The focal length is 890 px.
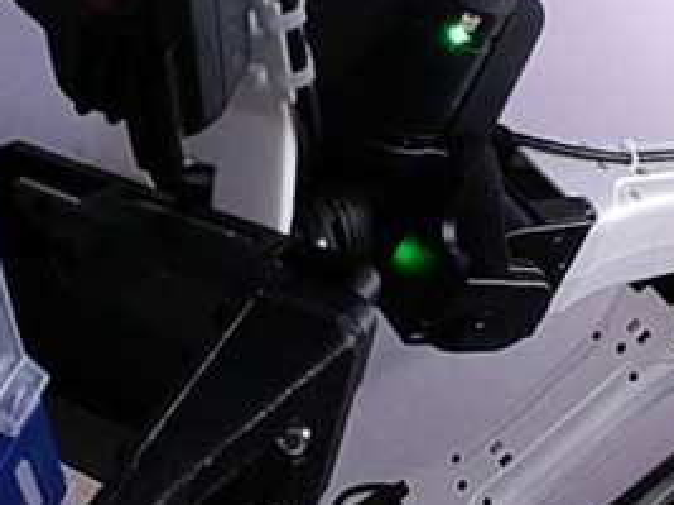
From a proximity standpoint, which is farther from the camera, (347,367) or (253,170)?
(253,170)

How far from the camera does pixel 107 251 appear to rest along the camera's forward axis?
0.18m

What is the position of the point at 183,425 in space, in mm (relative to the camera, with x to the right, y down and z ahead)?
(-25, 29, 143)

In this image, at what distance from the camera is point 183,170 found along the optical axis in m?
0.18

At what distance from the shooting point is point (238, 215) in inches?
7.71

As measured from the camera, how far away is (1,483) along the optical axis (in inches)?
3.50

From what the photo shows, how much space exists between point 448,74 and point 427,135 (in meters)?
0.02

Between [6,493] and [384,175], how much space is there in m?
0.19

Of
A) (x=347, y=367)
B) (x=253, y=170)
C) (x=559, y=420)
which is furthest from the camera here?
(x=559, y=420)

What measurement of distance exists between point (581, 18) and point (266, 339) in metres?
0.59

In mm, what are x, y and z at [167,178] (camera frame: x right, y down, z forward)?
(-35, -15, 185)

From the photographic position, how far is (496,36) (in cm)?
23.5

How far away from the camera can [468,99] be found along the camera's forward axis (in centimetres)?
24.7

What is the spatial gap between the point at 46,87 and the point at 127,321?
0.55m

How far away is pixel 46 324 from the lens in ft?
0.64

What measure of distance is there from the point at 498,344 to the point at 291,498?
0.522ft

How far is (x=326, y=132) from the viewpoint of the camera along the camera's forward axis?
0.849 ft

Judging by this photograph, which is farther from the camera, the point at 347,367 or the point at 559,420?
the point at 559,420

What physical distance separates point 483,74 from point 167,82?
11.4 centimetres

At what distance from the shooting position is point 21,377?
0.09 m

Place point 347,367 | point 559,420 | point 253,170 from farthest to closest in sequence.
1. point 559,420
2. point 253,170
3. point 347,367

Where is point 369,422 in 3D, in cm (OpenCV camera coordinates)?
(3.0, 14.8, 76.7)
